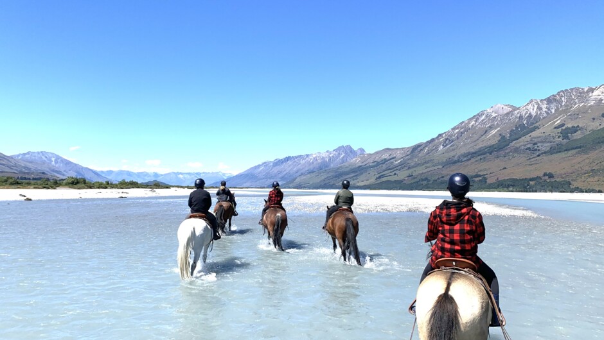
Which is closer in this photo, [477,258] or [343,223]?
[477,258]

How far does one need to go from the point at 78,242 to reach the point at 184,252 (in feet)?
34.9

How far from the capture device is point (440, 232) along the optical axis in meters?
5.95

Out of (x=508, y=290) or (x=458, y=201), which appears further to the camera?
(x=508, y=290)

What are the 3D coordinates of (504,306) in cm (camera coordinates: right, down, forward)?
(569, 383, 910)

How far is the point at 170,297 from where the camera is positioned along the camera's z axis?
375 inches

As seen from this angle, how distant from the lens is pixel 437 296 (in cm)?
468

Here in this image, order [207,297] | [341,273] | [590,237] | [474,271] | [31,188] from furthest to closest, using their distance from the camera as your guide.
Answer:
[31,188], [590,237], [341,273], [207,297], [474,271]

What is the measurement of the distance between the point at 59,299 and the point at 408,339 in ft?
30.8

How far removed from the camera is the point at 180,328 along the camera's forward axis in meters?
7.49

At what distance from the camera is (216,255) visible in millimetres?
15672

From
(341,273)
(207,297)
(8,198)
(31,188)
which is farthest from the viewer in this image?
(31,188)

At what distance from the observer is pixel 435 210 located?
241 inches

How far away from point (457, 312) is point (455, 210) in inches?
74.1

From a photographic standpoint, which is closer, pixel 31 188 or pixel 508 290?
pixel 508 290

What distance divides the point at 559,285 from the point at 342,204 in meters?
8.27

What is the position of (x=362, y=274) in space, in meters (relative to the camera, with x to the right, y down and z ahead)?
(2.26, 3.96, 12.21)

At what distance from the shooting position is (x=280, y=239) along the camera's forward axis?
52.6 ft

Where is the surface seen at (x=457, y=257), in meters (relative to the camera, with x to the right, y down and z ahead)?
(2.72, 1.54, 5.69)

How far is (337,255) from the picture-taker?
51.0ft

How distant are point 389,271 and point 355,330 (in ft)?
18.0

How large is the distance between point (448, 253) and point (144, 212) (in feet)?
122

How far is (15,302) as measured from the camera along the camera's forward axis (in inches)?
348
